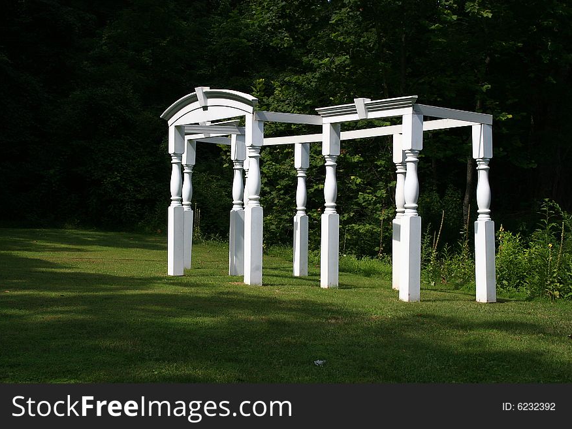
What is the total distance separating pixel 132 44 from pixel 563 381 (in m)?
29.3

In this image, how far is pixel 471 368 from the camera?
20.1 ft

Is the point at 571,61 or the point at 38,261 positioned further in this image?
the point at 571,61

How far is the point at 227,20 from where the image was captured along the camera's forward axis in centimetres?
3026

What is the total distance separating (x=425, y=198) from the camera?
825 inches

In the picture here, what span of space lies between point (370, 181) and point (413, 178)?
9853mm

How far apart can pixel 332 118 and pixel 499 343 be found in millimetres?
5397

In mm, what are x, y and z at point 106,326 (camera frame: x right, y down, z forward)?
(-1905, 1187, 7662)

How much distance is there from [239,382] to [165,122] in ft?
84.1

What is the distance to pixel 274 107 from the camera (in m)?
20.4

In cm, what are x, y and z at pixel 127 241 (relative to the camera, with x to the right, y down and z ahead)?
(-493, 83, 2234)

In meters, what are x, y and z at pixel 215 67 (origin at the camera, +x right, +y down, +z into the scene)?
(-3.01, -6.25, 30.67)

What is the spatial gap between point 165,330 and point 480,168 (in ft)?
17.9

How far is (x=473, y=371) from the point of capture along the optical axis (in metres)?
6.03

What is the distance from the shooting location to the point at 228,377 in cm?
561

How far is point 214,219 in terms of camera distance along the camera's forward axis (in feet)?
84.7

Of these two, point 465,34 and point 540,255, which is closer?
point 540,255

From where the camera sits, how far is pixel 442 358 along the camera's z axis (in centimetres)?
647

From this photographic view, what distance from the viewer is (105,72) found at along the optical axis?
30556 millimetres
